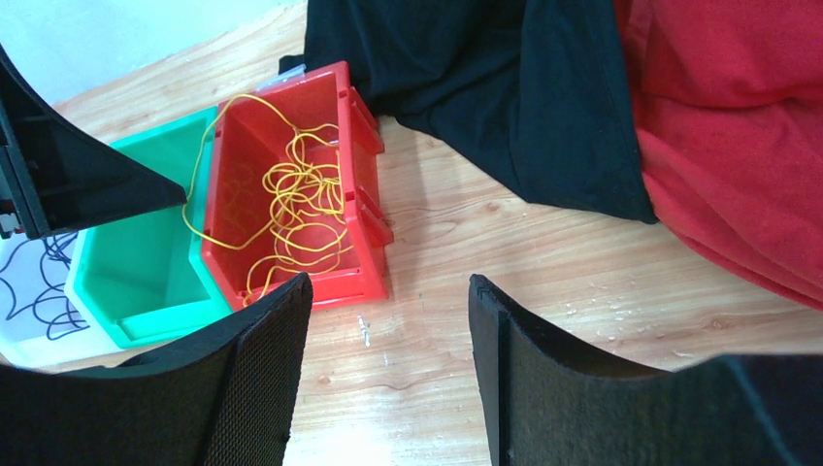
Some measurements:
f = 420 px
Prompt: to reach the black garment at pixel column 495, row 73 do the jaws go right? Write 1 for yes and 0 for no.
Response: 1

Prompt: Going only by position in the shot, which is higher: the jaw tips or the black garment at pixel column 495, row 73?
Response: the black garment at pixel column 495, row 73

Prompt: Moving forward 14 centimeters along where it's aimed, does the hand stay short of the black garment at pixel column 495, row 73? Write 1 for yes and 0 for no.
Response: 1

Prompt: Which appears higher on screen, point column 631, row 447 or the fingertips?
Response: the fingertips

